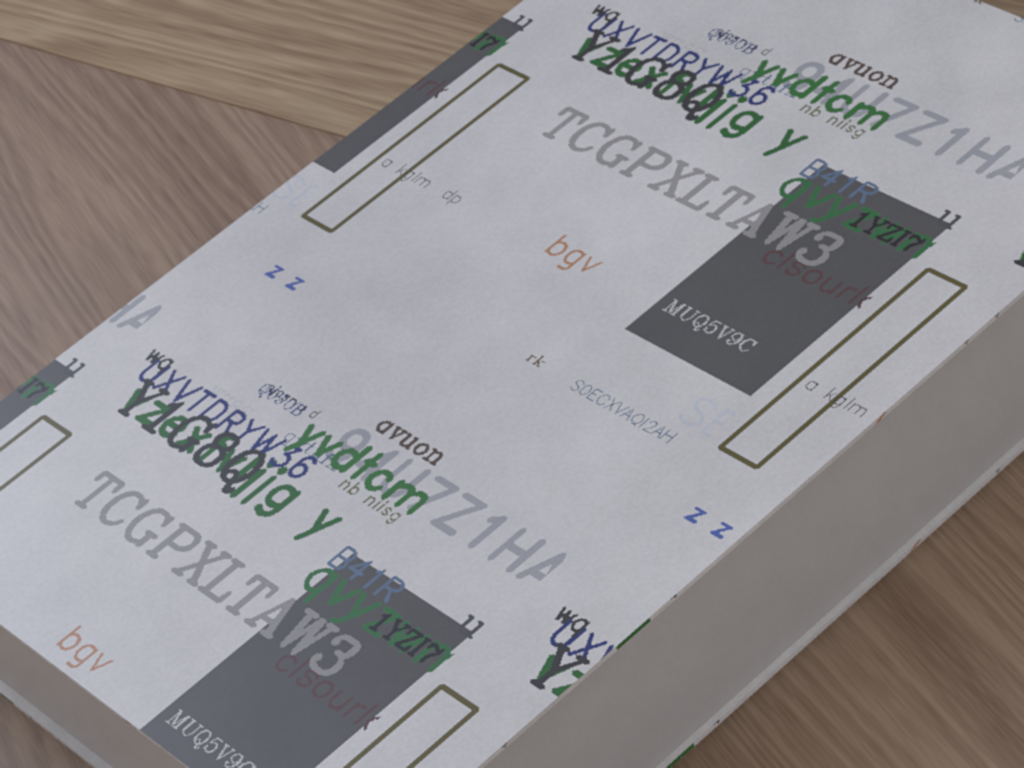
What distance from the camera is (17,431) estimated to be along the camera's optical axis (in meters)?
0.679

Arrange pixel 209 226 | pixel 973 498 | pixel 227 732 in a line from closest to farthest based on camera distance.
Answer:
pixel 227 732 < pixel 973 498 < pixel 209 226

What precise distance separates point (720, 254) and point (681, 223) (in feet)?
0.045

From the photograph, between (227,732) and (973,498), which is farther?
(973,498)

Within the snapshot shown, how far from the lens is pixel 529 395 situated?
0.647 meters

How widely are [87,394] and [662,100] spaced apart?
0.428 feet

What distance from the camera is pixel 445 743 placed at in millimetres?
587

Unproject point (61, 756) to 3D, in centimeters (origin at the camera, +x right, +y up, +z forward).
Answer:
(-8.6, -7.1, 66.0)

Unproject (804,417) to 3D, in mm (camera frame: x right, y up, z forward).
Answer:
(53, -6, 622)

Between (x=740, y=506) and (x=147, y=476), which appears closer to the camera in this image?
(x=740, y=506)

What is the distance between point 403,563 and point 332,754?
0.147 feet

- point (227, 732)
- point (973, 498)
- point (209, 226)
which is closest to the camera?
point (227, 732)

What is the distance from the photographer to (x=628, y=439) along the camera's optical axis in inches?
24.83

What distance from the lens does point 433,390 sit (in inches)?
25.79

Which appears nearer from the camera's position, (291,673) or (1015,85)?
(291,673)

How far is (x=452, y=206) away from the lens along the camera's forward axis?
69.5 cm

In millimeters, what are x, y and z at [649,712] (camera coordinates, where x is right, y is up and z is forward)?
(24, -58, 608)

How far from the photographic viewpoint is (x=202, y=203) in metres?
0.778

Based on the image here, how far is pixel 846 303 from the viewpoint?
64.2cm

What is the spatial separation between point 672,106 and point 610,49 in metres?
0.027

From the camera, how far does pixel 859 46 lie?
698 mm

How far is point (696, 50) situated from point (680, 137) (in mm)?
28

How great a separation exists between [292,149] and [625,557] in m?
0.207
